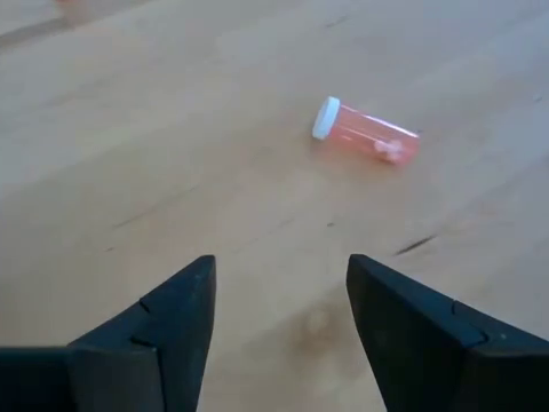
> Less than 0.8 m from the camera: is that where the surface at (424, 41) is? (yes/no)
yes
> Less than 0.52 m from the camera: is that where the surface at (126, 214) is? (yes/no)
yes
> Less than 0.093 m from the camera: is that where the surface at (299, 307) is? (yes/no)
no
